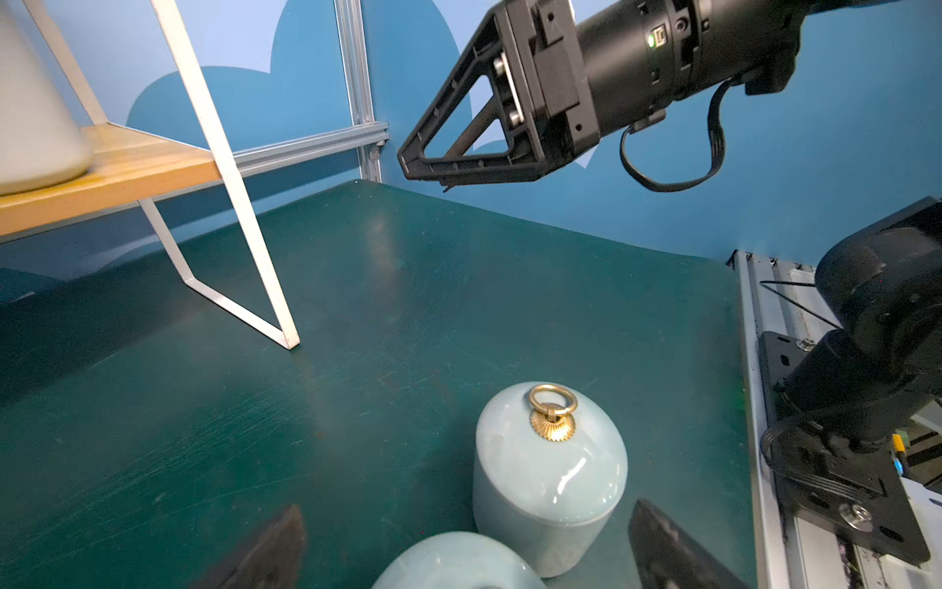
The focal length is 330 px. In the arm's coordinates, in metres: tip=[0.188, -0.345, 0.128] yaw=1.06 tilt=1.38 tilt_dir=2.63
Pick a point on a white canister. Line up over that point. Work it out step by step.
White canister: at (551, 459)
Spot straight below the gripper: (462, 563)
Gap right in the image ≈ 0.040 m
Gap up in the image ≈ 0.037 m
Image right, in the arm's axes = (cos(yaw), sin(yaw)) = (cos(1.06), sin(1.06)) = (0.489, 0.872)
Image up, in the arm's axes = (-sin(yaw), cos(yaw)) = (-0.872, 0.489)
Move = gap right * image right + gap up * image up = 0.040 * (0.489, 0.872) + 0.037 * (-0.872, 0.489) = (-0.013, 0.053) m
Target = tip + move = (0.188, -0.345) + (-0.013, 0.053) = (0.175, -0.292) m
Length of the move = sqrt((-0.013)^2 + 0.053^2) = 0.055 m
Lined up before the move (within 0.02 m)? 0.055 >= 0.02, so no
